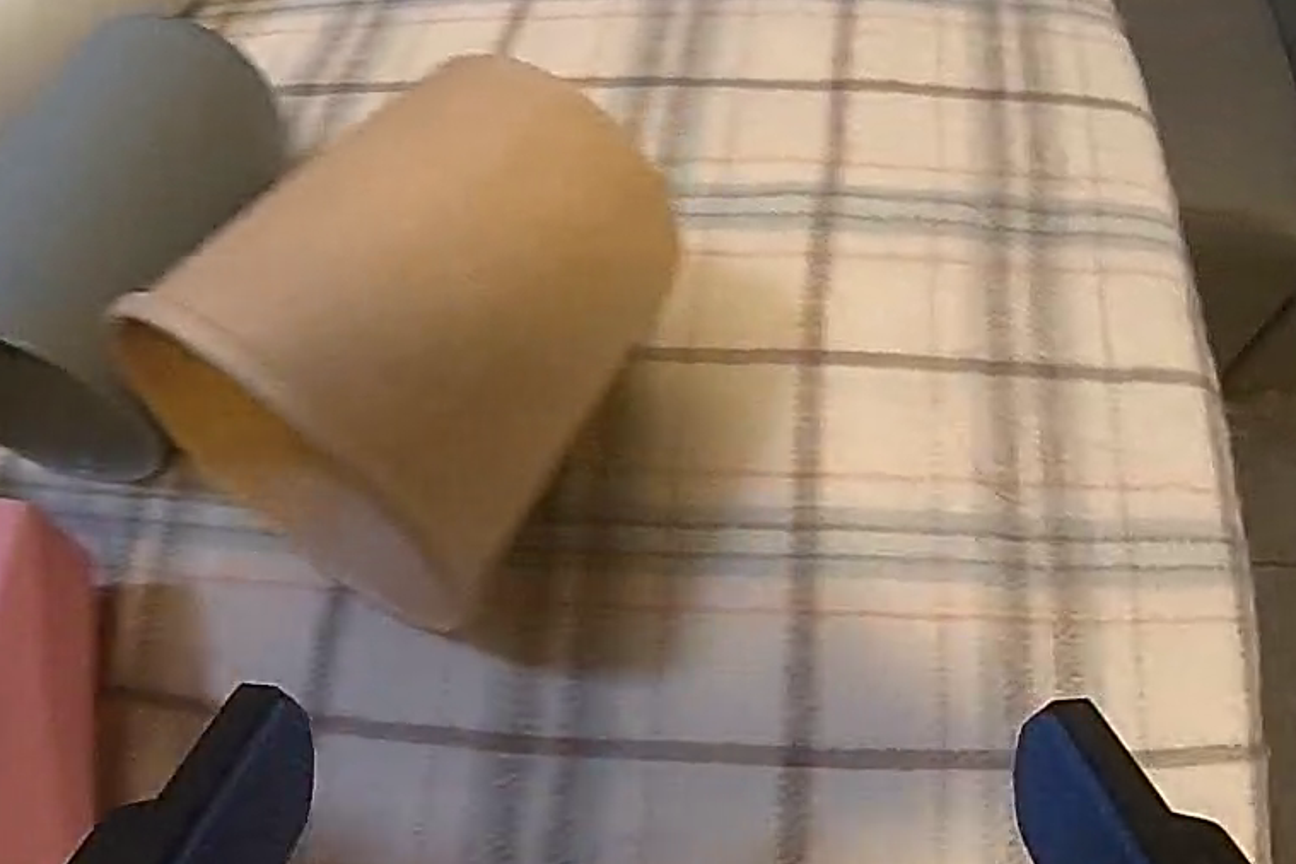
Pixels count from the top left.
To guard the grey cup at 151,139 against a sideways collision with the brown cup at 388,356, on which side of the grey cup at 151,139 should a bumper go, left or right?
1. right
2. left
1.
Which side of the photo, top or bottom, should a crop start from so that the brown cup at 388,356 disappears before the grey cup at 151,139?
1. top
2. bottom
2.
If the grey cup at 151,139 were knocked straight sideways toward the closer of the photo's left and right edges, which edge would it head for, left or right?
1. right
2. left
2.
